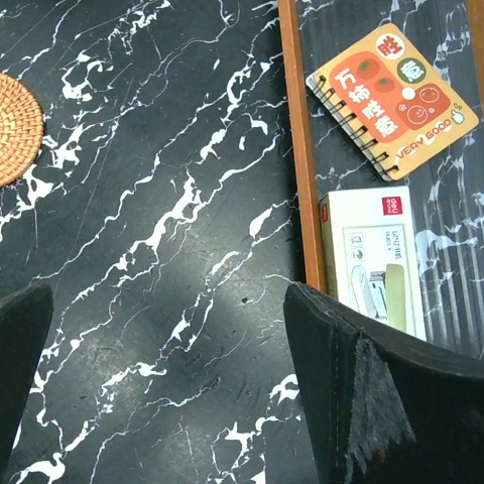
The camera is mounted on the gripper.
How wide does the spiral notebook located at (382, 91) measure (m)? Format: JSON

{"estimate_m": 0.103}

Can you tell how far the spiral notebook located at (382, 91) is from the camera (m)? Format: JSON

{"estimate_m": 0.296}

